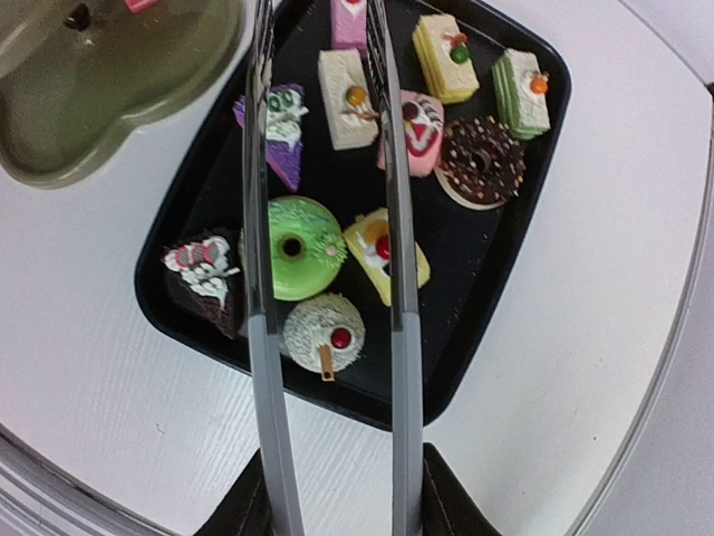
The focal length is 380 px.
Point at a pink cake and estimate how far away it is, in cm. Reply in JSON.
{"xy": [422, 112], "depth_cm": 22.2}
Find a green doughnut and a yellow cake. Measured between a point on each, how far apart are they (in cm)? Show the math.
Green doughnut: at (308, 248), depth ≈ 24.3 cm
Yellow cake: at (440, 44), depth ≈ 24.0 cm
Difference in the image plane ≈ 17.5 cm
Depth difference = 24.3 − 24.0 = 0.3 cm
Total distance = √(difference in the image plane² + depth difference²) = √(17.5² + 0.3²) = 17.5 cm
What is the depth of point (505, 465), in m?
0.293
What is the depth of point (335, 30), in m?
0.236
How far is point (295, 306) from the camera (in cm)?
26.5
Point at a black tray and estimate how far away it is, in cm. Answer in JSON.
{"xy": [470, 246], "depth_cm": 28.2}
